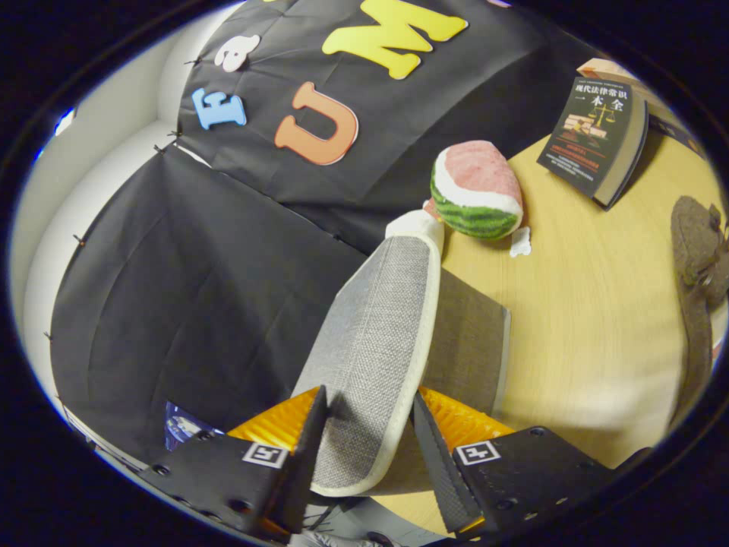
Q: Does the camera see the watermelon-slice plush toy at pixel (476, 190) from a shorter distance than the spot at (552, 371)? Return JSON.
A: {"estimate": false}
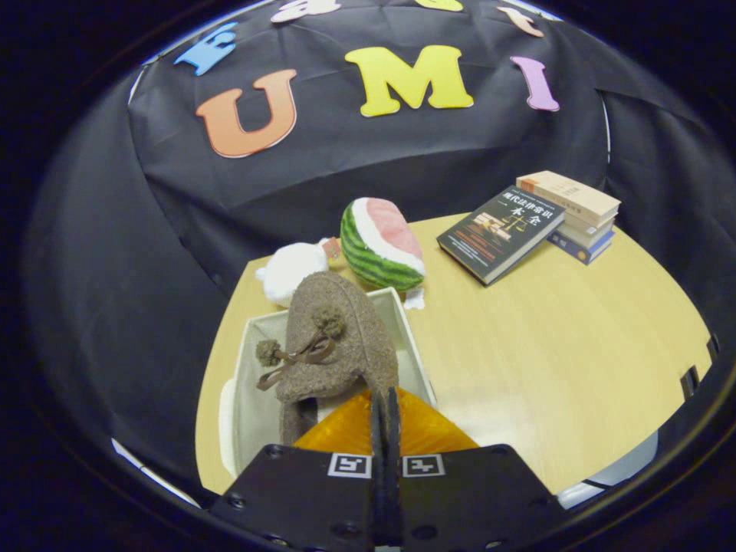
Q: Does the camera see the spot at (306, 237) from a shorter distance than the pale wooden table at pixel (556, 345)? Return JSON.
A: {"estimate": false}
